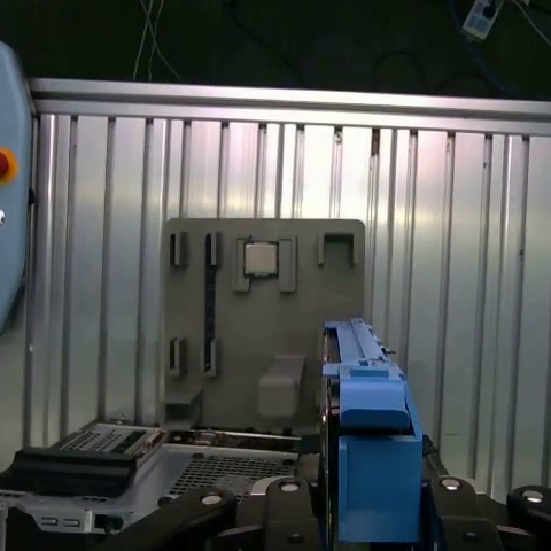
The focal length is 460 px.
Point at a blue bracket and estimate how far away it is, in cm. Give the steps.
Location: (379, 458)
Endpoints: (340, 435), (419, 427)
Apparent size = √((419 − 340)² + (435 − 427)²) = 79 px
Real size ≈ 2.1 cm
Distance from the camera = focal length × real size ÷ apparent size = 460 × 2.1 ÷ 79 = 12.2 cm
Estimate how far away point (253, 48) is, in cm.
129.9
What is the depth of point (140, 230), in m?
0.481
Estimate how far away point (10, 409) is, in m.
0.483
